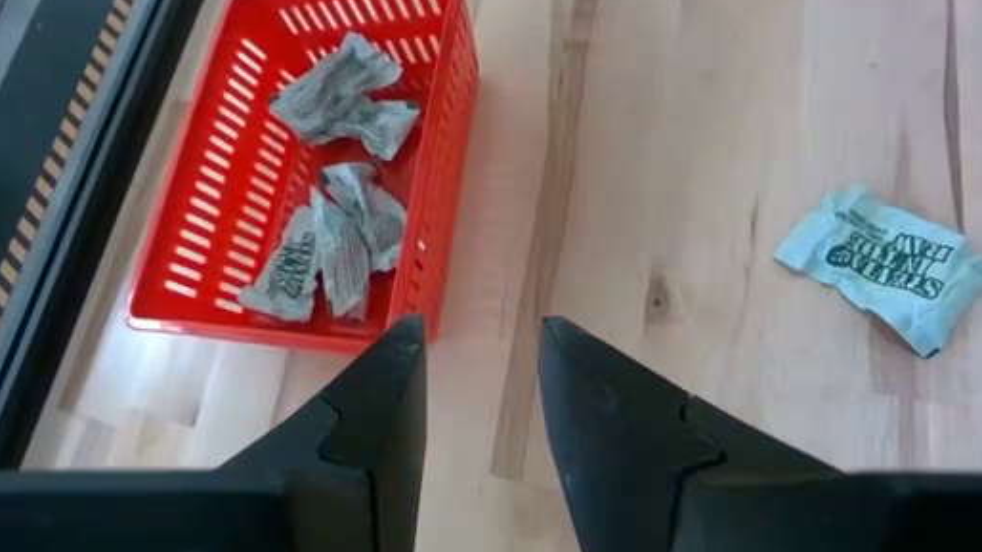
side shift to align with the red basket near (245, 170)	0.091m left
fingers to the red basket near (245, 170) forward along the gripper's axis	0.168m
